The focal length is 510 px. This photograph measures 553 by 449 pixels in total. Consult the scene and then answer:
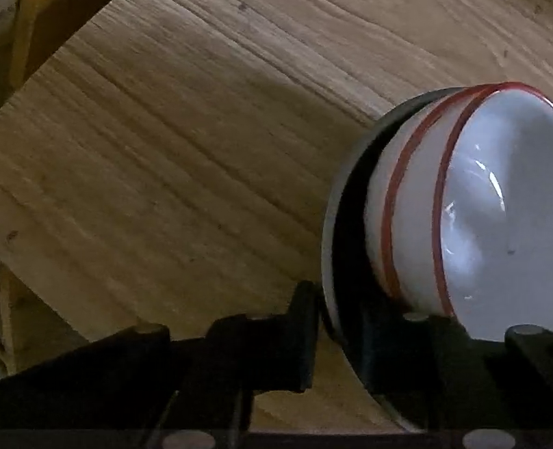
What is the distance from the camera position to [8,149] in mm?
184

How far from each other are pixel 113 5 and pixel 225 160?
0.295 ft

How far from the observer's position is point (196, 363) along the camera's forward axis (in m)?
0.091

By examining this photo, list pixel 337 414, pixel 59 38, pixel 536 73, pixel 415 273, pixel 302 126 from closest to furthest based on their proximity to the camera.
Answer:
pixel 415 273, pixel 337 414, pixel 302 126, pixel 536 73, pixel 59 38

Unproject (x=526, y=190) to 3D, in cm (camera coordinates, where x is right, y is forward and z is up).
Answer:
(8.5, 16.0, 1.0)

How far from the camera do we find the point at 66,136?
0.189 m

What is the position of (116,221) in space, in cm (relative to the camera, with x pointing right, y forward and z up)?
(-6.0, 18.4, 0.0)

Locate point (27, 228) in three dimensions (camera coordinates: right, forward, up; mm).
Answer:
(-95, 178, -4)

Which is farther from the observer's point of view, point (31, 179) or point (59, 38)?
point (59, 38)

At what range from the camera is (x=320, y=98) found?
0.684ft

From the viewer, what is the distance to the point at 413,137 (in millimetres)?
127

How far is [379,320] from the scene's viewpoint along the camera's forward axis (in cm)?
11.6

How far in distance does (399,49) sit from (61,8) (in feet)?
0.602

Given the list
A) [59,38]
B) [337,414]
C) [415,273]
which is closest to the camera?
[415,273]

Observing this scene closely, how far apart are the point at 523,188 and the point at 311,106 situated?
91mm

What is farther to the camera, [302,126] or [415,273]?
[302,126]

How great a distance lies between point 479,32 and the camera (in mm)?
231

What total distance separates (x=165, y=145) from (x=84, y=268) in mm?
56

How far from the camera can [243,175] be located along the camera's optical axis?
0.642ft

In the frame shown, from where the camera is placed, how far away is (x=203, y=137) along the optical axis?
0.197 meters

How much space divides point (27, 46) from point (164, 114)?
0.125 metres

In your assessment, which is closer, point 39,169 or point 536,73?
point 39,169

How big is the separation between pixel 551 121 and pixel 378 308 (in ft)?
0.264
